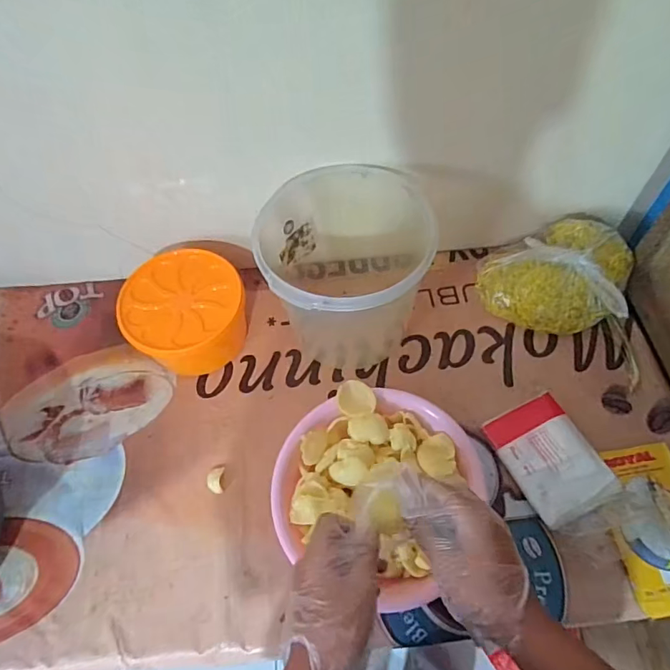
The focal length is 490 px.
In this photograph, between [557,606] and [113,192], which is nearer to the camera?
[557,606]

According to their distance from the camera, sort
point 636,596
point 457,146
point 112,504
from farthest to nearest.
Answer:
1. point 457,146
2. point 112,504
3. point 636,596

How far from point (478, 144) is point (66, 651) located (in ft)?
3.161

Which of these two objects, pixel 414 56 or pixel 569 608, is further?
pixel 414 56

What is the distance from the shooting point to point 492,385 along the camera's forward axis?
2.581ft

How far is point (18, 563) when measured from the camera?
698 millimetres

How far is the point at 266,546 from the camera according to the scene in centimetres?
69.0

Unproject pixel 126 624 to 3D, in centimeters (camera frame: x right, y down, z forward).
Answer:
(-27.9, 38.7, 64.9)

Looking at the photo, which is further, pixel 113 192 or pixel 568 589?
pixel 113 192

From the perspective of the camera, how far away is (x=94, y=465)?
0.761 metres

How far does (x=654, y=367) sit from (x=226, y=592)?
73.2 cm

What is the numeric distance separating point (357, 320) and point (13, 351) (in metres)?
0.622

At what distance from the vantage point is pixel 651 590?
0.628 m

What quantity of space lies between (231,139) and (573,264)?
0.565 metres

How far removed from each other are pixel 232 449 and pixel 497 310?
19.78 inches

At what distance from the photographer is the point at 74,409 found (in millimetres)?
816

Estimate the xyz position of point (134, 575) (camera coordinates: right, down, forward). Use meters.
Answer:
(-0.280, 0.336, 0.680)

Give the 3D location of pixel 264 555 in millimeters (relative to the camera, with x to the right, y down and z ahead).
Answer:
(-99, 311, 684)

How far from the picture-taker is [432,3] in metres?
0.712

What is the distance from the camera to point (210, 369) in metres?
0.848

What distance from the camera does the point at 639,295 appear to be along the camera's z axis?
80.4 cm

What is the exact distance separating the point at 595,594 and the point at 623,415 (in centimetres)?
26.4

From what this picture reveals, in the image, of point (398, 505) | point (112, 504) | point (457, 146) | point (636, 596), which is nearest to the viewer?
point (398, 505)
